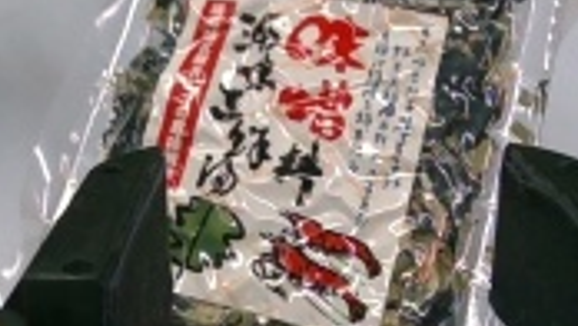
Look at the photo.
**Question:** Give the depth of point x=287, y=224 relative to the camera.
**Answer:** 0.238 m

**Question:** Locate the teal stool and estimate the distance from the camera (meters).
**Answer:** no teal stool visible

